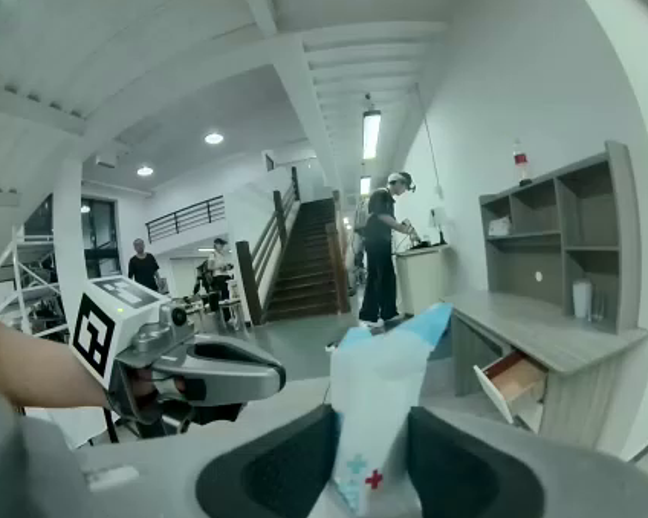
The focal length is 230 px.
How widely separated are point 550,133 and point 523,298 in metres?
0.83

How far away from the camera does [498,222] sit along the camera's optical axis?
109.7 cm

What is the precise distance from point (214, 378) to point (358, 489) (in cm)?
13.4

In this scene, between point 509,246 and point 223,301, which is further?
point 223,301

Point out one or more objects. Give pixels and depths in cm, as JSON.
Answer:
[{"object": "packet", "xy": [385, 356], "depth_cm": 8.4}]

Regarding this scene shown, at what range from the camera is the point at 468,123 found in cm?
135.8

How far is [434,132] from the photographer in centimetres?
201.7

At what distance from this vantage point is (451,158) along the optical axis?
176.1 centimetres

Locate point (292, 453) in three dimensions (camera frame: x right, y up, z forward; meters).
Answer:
(-0.013, -0.062, 0.061)

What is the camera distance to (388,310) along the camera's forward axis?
8.053 feet

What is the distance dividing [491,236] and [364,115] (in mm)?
1974

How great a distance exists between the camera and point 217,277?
396.6 centimetres

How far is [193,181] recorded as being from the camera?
451.5cm

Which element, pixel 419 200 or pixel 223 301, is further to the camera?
pixel 223 301

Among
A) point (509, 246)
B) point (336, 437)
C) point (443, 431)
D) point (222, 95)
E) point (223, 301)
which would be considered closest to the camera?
point (443, 431)

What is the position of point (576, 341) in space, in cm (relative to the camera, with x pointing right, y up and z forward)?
(74.9, -22.9, 40.8)

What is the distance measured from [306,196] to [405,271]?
3415 millimetres

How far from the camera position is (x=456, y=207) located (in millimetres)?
1826
